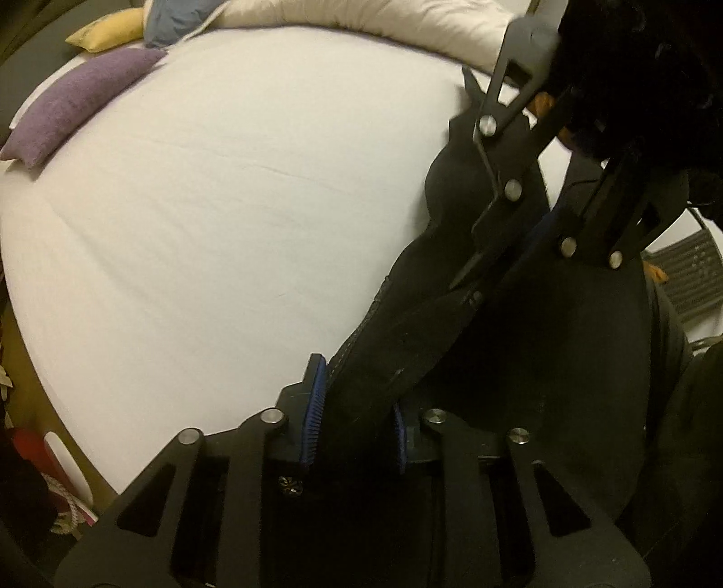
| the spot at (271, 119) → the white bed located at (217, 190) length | 0.135 metres |
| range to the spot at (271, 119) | 0.286 metres |
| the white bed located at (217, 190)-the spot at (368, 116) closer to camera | the white bed located at (217, 190) |
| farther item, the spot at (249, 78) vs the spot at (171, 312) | the spot at (249, 78) |
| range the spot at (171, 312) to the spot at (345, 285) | 0.138 metres |
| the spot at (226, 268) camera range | 0.200 metres |
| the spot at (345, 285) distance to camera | 0.210 metres |
